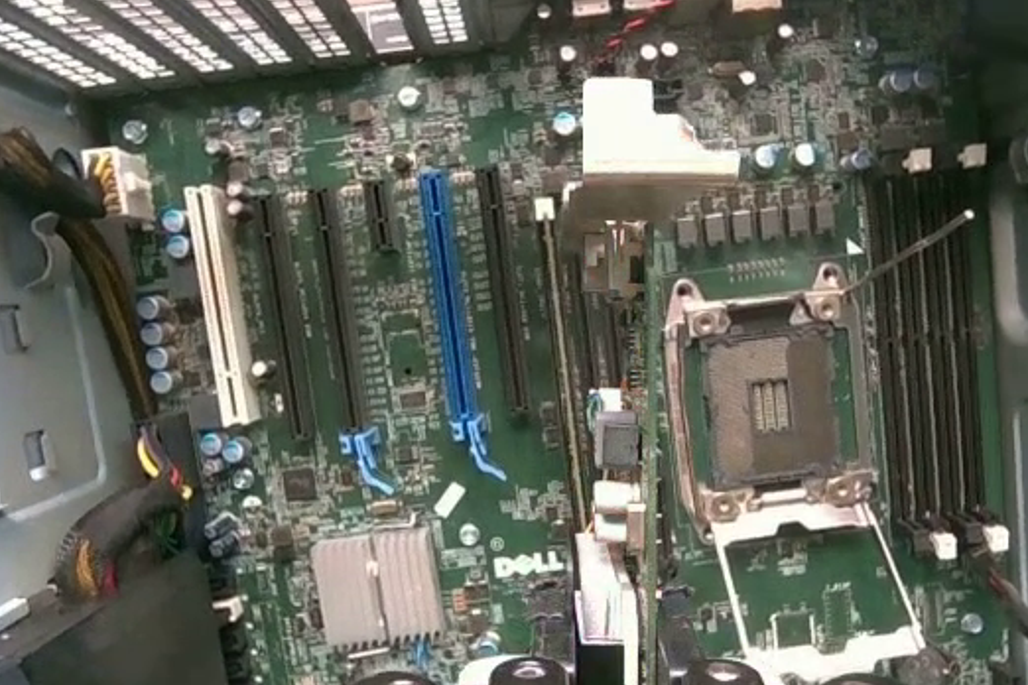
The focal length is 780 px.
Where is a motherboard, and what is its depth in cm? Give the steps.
Pixel: (446, 392)
Endpoints: (156, 391), (990, 329)
Apparent size = sqrt((990 - 156)^2 + (391 - 329)^2) = 836 px
Actual size ≈ 31.7 cm
Distance from the camera = focal length * actual size / apparent size = 780 * 31.7 / 836 = 29.6 cm
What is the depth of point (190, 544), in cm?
27.5
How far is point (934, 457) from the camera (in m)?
0.302
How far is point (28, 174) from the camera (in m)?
0.216
